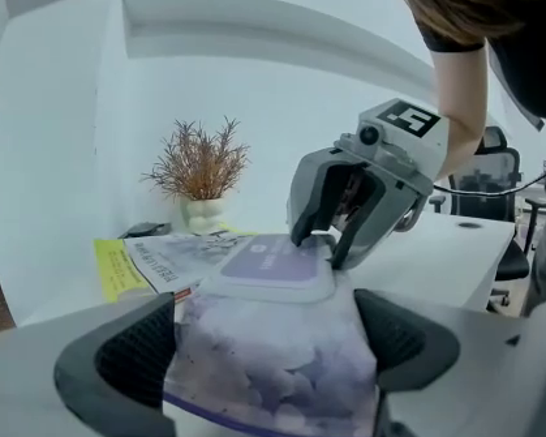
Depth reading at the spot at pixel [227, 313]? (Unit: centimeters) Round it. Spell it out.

Nine centimetres

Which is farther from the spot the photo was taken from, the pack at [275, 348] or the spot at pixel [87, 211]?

The spot at pixel [87, 211]

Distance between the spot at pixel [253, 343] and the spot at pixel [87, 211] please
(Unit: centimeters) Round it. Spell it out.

Forty-nine centimetres

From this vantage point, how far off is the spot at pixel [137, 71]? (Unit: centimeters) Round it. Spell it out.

Forty-five centimetres

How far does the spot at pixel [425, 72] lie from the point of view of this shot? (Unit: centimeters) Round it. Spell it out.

Eighty-two centimetres

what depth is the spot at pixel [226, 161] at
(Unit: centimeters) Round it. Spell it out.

Forty-four centimetres

